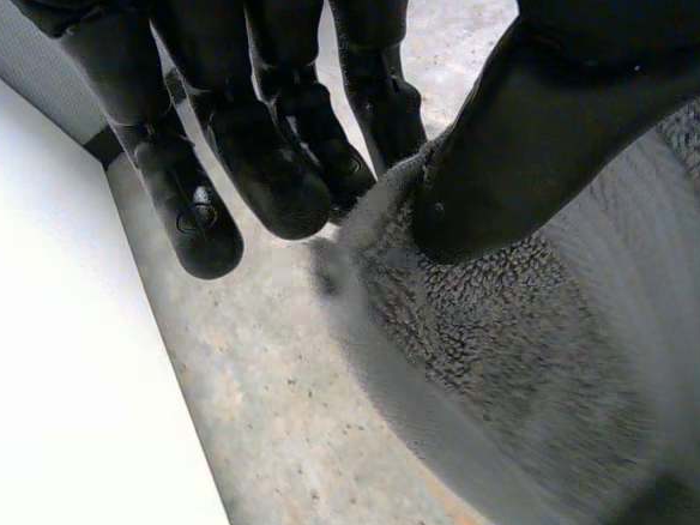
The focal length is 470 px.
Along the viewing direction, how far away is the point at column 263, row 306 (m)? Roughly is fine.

Maybe 0.70 m.

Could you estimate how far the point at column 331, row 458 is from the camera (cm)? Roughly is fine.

Somewhere near 53 cm.

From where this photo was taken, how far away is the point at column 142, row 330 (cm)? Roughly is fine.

Looks like 69 cm.

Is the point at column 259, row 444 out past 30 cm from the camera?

yes

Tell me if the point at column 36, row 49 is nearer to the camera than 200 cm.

yes

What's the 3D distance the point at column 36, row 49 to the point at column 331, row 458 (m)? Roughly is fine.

About 0.89 m apart.

